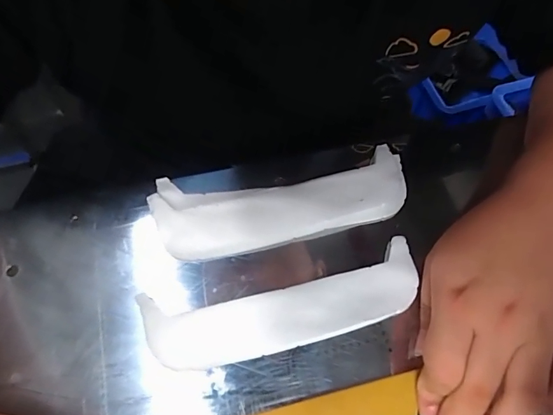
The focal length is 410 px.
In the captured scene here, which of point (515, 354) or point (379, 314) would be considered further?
point (379, 314)

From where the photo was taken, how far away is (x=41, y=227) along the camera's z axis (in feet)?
1.004

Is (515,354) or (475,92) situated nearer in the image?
(515,354)

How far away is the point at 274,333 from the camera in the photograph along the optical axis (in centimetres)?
28.0

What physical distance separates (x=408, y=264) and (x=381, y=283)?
0.027m

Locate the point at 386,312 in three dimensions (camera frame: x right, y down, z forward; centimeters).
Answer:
(7.6, 7.3, 28.3)

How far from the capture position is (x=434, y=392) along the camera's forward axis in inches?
9.86

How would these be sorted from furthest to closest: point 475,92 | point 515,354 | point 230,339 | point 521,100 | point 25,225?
1. point 475,92
2. point 521,100
3. point 25,225
4. point 230,339
5. point 515,354

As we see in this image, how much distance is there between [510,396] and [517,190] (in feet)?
0.432

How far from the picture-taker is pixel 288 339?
0.279 metres

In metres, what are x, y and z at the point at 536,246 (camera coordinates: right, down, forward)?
(0.157, 0.024, 0.246)

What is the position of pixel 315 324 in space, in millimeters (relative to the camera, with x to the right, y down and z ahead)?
(27, 81, 282)

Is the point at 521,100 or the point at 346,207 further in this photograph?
the point at 521,100

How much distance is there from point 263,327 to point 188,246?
79mm

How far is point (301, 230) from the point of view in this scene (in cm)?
30.6

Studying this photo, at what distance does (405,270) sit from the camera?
296 mm

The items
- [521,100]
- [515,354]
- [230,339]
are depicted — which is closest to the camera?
[515,354]

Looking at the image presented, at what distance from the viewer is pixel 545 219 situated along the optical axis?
0.840 ft

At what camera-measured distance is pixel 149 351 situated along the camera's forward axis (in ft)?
0.905

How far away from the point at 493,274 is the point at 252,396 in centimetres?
16.8

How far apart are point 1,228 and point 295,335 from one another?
0.759 ft

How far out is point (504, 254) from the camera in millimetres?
244

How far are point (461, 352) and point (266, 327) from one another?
4.81 inches
